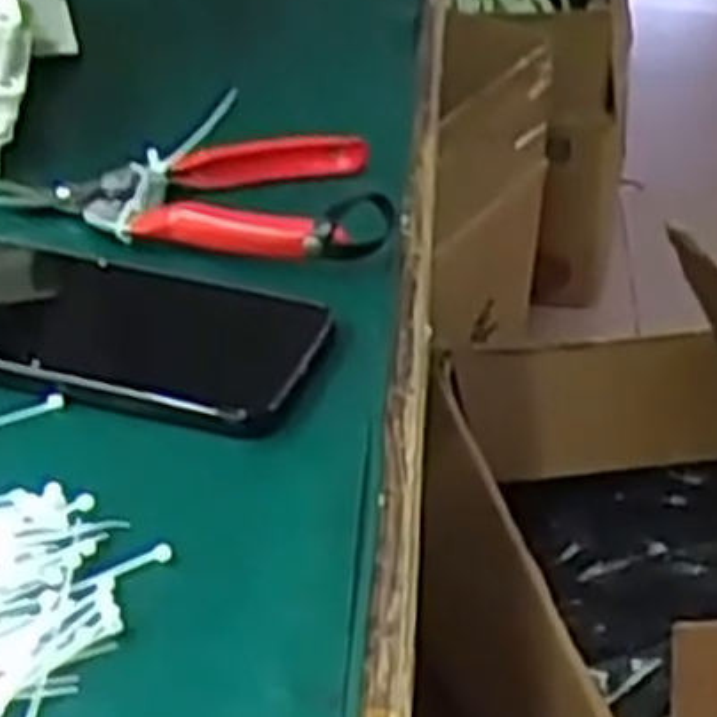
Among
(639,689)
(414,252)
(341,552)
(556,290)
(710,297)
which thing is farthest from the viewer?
(556,290)

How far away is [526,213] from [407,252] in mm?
1113

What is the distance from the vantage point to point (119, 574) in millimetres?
411

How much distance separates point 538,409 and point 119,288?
836 mm

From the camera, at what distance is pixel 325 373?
1.610 feet

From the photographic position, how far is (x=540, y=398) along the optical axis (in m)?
1.332

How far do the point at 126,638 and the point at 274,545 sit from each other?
0.055m

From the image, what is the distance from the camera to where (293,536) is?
427mm

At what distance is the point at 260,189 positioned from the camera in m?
0.622

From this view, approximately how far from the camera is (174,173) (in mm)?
606

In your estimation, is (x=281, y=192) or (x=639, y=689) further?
(x=639, y=689)

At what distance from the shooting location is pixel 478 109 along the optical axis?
149.8 centimetres

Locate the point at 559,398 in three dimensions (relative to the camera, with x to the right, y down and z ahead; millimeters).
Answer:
(195, 39, 1336)

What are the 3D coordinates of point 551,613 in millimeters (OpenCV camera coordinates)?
(149, 197, 1055)

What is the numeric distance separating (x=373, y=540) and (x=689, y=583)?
92.5cm

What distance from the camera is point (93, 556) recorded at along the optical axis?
16.20 inches

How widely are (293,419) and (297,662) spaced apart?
10.8 centimetres

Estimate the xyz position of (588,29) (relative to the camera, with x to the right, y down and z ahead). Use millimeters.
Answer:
(280, -398, 1713)

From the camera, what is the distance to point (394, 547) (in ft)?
1.398

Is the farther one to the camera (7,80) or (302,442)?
(7,80)

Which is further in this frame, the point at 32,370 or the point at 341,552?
the point at 32,370

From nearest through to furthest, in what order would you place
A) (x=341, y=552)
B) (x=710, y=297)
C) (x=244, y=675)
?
(x=244, y=675) < (x=341, y=552) < (x=710, y=297)

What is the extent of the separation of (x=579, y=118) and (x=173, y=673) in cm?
148.5
